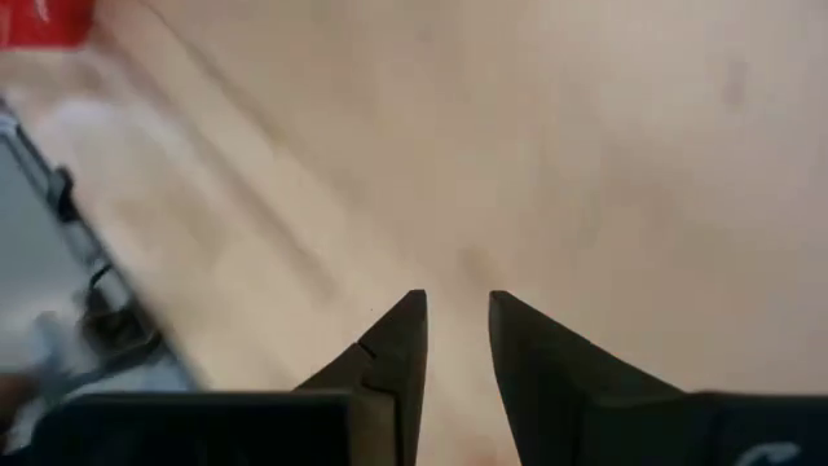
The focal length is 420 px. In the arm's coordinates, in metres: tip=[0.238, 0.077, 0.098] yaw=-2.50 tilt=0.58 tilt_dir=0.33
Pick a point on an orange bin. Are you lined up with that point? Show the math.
Orange bin: pixel (42, 23)
Where the gripper would land: (559, 238)
Offset right in the picture ≈ -0.419 m
Offset up in the picture ≈ 0.148 m
Picture right, in the arm's axes = (cos(yaw), sin(yaw)) = (cos(-2.50), sin(-2.50)) = (-0.801, -0.598)
Picture up, in the arm's axes = (-sin(yaw), cos(yaw)) = (0.598, -0.801)
Move = offset right × picture right + offset up × picture up = -0.419 × (-0.801, -0.598) + 0.148 × (0.598, -0.801) = (0.424, 0.132) m
Goal = tip + move = (0.238, 0.077) + (0.424, 0.132) = (0.662, 0.209) m
Distance to move = √(0.424² + 0.132²) = 0.444 m
Lined up (within 0.02 m)? 0.444 ≥ 0.02, so no
